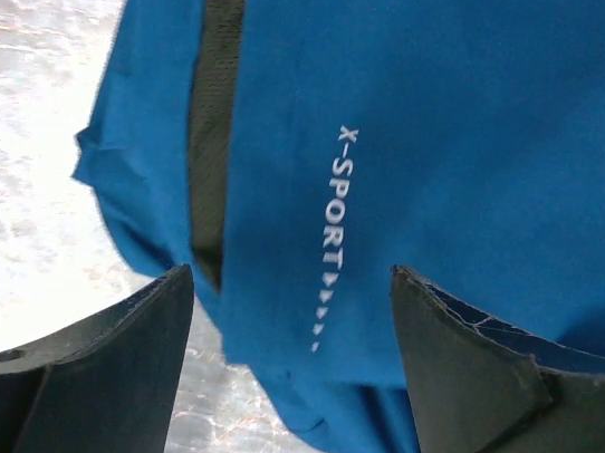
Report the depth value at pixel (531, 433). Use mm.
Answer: Maybe 62 millimeters.
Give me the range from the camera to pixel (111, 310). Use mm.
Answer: About 102 millimeters from the camera.
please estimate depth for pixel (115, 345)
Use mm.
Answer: I'd say 83 millimeters.
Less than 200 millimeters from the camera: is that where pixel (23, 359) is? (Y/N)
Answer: Y
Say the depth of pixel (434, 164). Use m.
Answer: Looks like 0.174 meters.
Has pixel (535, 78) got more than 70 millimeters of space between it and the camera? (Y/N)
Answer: Y
